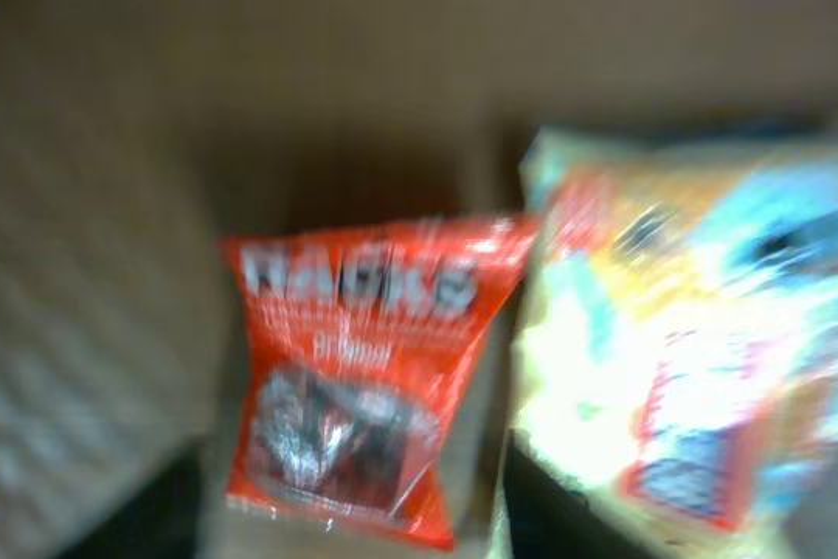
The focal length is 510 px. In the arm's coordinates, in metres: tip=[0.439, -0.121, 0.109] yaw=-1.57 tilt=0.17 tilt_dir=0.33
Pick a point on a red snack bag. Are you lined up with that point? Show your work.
Red snack bag: at (373, 300)
Spot straight below the gripper: (367, 310)
Error right in the picture ≈ 0.002 m
Error up in the picture ≈ 0.004 m
Picture right, in the arm's axes = (cos(yaw), sin(yaw)) = (cos(-1.57), sin(-1.57)) = (0.001, -1.000)
Picture up, in the arm's axes = (-sin(yaw), cos(yaw)) = (1.000, 0.001)
Move = error right · picture right + error up · picture up = 0.002 · (0.001, -1.000) + 0.004 · (1.000, 0.001) = (0.004, -0.002) m
Target = tip + move = (0.439, -0.121) + (0.004, -0.002) = (0.443, -0.123) m
Length of the move = √(0.004² + (-0.002)²) = 0.004 m
Lined up (within 0.02 m)? 0.004 < 0.02, so yes
